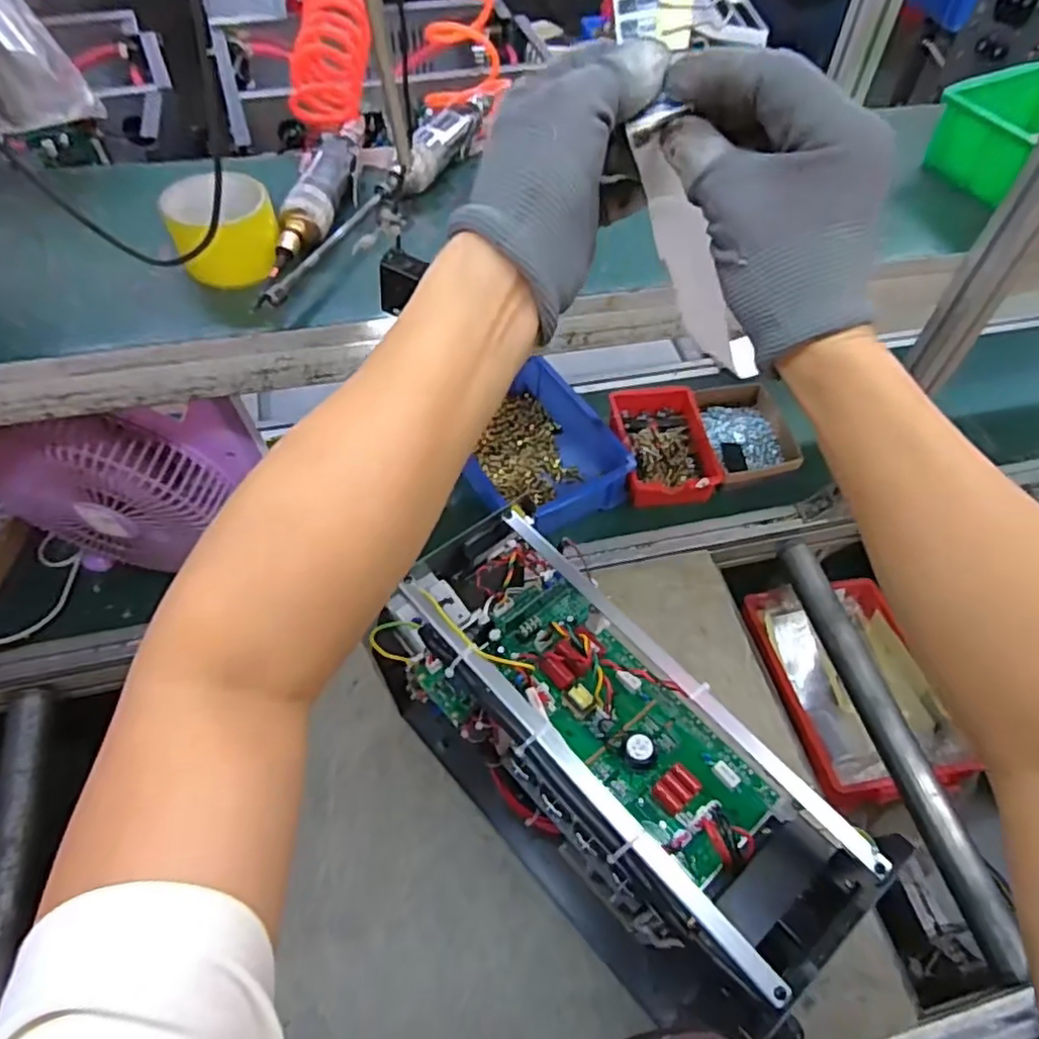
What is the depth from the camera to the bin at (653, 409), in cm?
101.5
